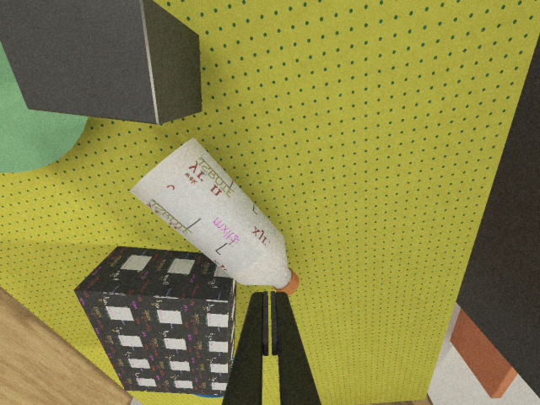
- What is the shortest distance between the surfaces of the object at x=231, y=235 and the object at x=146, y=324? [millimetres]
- 10 millimetres
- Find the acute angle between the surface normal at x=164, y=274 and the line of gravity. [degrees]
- 90°
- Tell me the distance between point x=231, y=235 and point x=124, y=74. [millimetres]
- 124 millimetres
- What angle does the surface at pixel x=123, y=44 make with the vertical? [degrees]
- 90°
